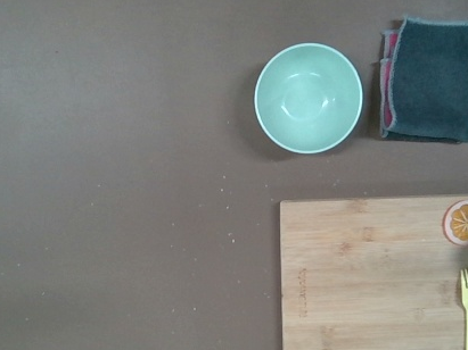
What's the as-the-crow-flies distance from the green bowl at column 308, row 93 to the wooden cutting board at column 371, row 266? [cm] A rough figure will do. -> 23 cm
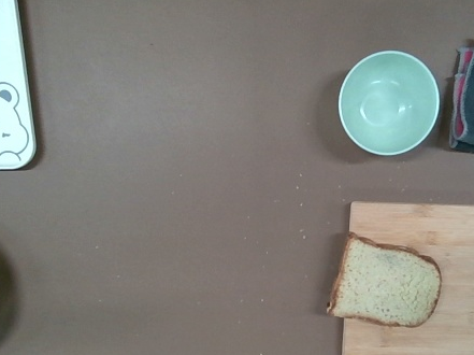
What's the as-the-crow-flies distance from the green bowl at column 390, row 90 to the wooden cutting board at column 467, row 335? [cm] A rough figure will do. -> 35 cm
